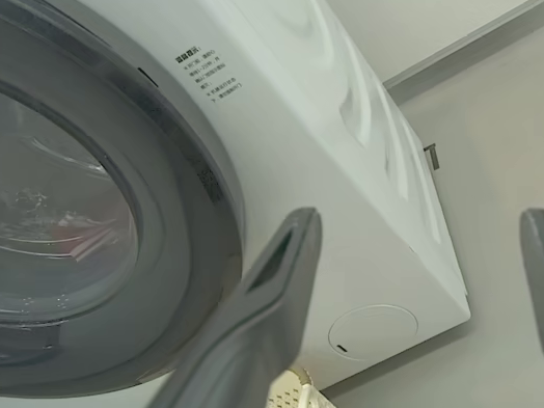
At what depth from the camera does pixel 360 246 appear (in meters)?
0.509

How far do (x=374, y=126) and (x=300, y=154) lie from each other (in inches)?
8.26

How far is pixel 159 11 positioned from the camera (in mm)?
389

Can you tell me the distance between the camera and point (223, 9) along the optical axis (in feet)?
1.299

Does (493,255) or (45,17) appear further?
(493,255)

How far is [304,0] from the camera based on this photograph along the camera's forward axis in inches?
25.69

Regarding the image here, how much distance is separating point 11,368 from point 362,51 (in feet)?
2.479

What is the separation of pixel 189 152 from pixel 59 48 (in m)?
0.104

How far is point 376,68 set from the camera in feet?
3.313

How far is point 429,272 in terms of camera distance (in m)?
0.534

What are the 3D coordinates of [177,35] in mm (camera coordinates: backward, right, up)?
(-399, -66, 122)

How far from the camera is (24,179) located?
538 mm

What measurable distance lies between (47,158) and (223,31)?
8.66 inches

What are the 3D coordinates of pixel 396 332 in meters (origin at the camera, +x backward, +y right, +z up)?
(-0.586, 0.144, -0.153)

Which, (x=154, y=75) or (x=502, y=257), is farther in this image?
(x=502, y=257)

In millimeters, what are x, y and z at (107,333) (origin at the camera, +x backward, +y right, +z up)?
(-563, -161, -131)

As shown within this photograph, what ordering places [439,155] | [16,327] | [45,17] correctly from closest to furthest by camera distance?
[45,17] < [16,327] < [439,155]

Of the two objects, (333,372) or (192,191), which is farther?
(333,372)

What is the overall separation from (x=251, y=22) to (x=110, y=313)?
1.052 feet

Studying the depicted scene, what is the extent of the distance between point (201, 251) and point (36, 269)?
0.735ft

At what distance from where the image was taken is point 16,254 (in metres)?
0.596

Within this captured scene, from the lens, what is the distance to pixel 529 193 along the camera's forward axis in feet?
2.242

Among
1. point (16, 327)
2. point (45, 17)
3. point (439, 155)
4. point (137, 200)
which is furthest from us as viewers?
point (439, 155)
